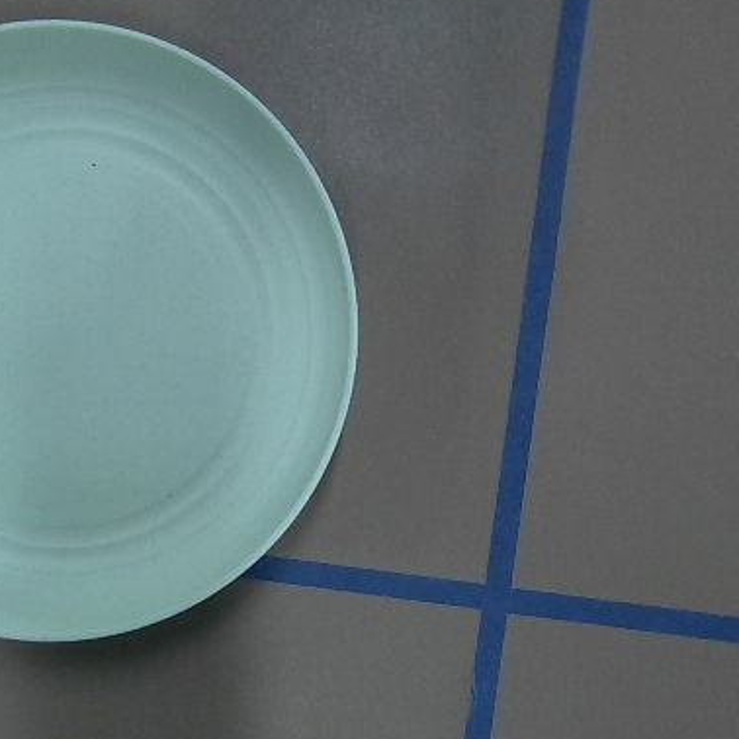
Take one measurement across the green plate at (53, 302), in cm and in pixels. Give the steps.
Physical size ~ 23.0 cm
Edge pixels: (52, 22), (52, 638)
Size in pixels = 638 - 22 = 616 px
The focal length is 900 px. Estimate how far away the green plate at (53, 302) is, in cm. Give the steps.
Depth = focal length * physical size / size in pixels = 900 * 23.0 / 616 = 33.6 cm
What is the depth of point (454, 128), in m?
0.353
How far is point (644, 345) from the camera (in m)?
0.350
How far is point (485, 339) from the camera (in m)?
0.354
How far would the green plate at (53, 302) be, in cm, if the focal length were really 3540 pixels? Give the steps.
Depth = focal length * physical size / size in pixels = 3540 * 23.0 / 616 = 132.2 cm
